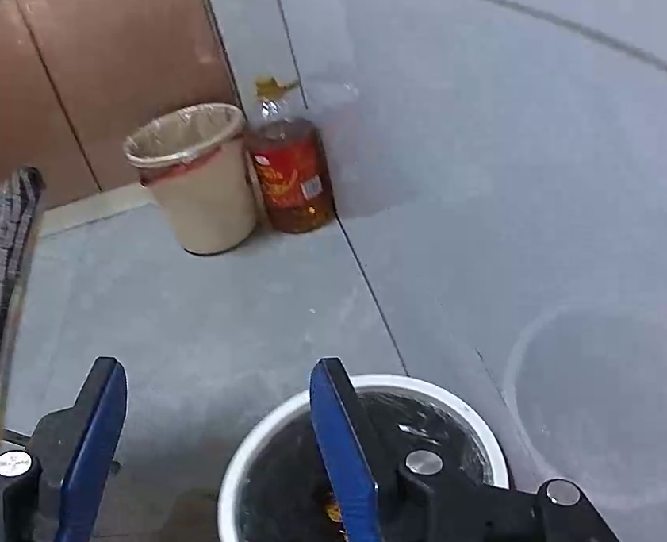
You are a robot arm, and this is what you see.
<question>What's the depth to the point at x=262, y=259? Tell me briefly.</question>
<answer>The z-distance from the camera to the point at x=262, y=259 is 109.9 cm.</answer>
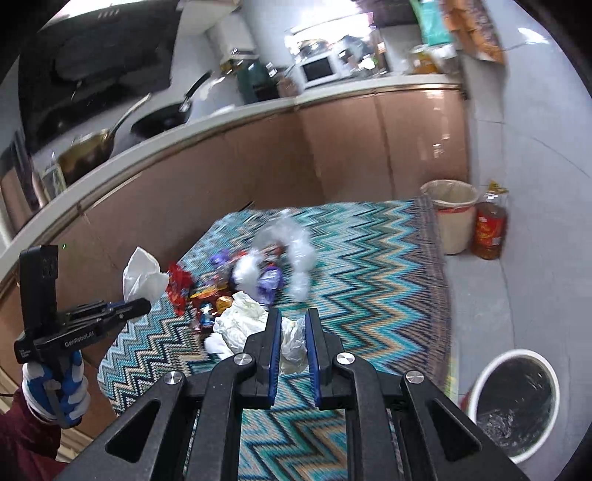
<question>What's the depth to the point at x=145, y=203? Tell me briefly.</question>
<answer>The z-distance from the camera to the point at x=145, y=203 is 54.0 cm.</answer>
